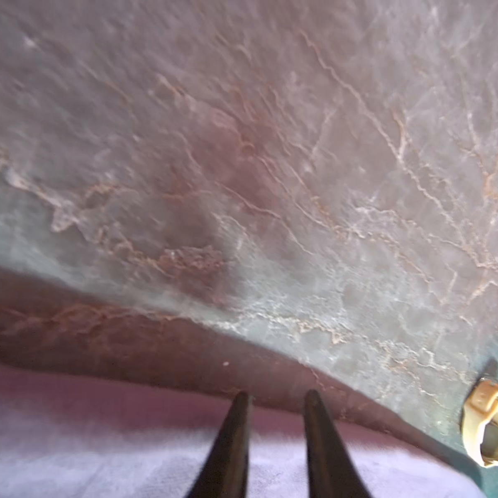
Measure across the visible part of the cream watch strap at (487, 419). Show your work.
Real size ≈ 7.3 cm
Endpoints: (487, 379), (487, 467)
Size in pixels = 467 - 379 = 88 px
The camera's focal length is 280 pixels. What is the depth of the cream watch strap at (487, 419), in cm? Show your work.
Distance = focal length · real size / size in pixels = 280 · 7.3 / 88 = 23.2 cm
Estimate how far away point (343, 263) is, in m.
0.136
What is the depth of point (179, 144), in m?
0.089
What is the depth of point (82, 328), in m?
0.089
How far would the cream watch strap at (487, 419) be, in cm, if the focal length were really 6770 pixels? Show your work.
Distance = focal length · real size / size in pixels = 6770 · 7.3 / 88 = 561.6 cm
